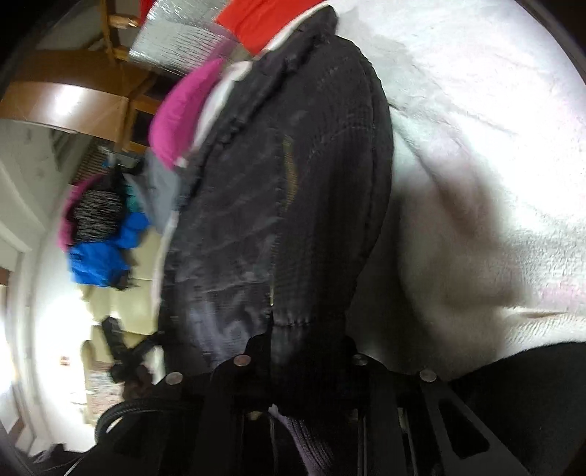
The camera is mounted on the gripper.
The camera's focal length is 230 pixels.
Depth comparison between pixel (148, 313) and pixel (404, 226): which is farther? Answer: pixel (148, 313)
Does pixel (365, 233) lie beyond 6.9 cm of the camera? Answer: yes
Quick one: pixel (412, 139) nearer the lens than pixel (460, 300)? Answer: no
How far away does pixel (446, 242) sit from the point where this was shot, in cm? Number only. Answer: 8.5
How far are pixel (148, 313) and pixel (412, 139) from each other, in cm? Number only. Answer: 98.7
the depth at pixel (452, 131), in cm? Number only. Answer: 8.4
